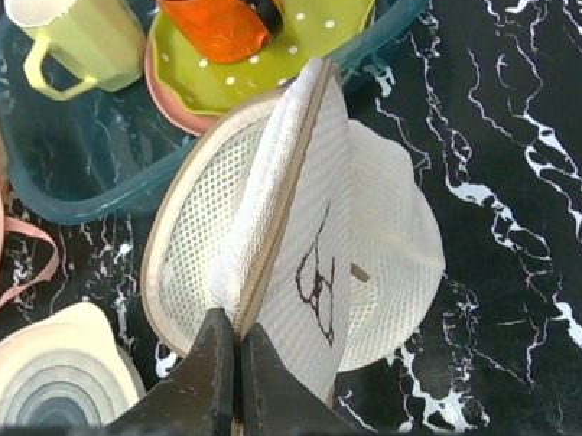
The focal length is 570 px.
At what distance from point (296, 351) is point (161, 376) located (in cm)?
30.8

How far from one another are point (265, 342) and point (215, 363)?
17mm

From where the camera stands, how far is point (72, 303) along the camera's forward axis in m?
0.48

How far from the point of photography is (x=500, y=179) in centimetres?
40.9

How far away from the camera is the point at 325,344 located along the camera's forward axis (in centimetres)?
17.7

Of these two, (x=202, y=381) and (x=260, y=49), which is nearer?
(x=202, y=381)

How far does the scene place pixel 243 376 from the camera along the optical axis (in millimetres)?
100

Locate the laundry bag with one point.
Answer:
[370,227]

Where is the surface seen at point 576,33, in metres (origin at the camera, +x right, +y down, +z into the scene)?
(0.203, -0.130, 0.429)

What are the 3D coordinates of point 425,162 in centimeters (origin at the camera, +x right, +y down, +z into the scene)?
(9.8, -4.0, 42.9)

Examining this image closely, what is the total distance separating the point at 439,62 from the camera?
0.45 m

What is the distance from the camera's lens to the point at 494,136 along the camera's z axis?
420mm

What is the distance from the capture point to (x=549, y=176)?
0.40 meters

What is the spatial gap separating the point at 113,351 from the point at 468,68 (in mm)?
348

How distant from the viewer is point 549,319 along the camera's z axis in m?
0.37

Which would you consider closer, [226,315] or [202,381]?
[202,381]

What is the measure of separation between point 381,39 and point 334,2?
0.11m
